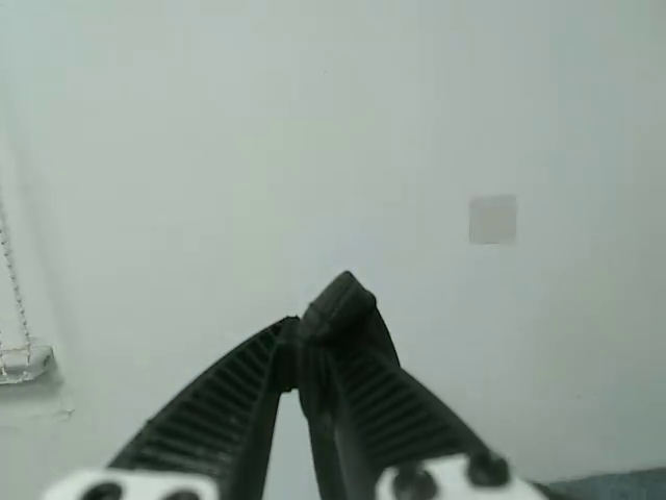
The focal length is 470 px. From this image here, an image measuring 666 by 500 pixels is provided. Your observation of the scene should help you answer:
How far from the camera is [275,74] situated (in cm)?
52.1

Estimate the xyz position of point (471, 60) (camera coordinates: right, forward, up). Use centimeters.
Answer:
(15.7, 52.8, 21.3)

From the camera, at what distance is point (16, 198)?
53.1cm

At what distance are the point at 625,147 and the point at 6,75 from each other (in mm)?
700

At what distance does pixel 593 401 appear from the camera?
0.601 meters

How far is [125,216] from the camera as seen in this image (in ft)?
1.760

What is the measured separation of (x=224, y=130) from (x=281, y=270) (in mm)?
171

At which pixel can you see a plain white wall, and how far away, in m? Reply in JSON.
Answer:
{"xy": [313, 125], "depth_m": 0.532}

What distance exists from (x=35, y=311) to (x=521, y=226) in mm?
582

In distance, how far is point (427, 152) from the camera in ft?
1.777

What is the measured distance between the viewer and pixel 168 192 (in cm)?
53.4

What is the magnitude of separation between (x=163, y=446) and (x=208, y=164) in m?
0.479

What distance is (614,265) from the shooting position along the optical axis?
57.4cm

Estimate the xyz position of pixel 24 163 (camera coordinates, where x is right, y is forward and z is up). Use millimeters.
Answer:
(-341, 524, 99)

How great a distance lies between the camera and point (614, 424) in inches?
23.90
